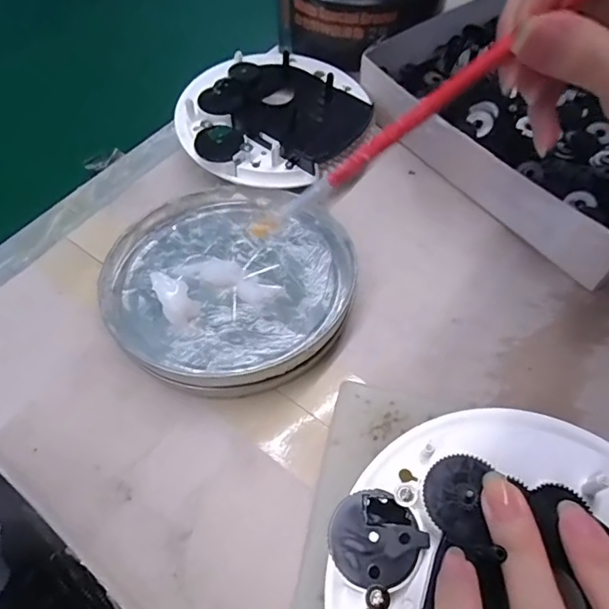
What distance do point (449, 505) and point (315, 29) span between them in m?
0.320

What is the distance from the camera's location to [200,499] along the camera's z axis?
0.694ft

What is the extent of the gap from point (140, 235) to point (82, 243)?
0.039m

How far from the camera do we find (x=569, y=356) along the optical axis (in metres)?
0.244

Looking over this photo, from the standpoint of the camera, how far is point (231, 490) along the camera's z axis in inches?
8.38

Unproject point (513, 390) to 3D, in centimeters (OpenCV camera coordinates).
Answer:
(10.0, 4.1, 23.4)

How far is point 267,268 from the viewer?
0.878ft

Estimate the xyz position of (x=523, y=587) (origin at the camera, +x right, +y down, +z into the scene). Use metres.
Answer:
(0.059, 0.076, 0.131)

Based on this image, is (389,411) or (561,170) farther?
(561,170)

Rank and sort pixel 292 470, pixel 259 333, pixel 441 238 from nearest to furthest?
pixel 292 470, pixel 259 333, pixel 441 238

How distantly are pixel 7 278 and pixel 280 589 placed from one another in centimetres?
22.2

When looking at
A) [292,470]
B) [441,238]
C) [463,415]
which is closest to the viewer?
[463,415]

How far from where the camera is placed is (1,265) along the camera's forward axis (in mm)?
284

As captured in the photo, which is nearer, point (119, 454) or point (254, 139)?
point (119, 454)

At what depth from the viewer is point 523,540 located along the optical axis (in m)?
0.140

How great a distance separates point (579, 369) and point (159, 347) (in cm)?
20.6

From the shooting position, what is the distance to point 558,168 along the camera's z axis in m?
0.297

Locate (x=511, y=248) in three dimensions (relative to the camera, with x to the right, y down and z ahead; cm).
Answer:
(12.0, -3.2, 28.3)

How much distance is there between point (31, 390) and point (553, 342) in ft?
0.856

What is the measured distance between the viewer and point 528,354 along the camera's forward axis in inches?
9.60

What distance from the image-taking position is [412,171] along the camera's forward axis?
1.042 ft

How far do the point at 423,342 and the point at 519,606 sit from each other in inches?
5.42
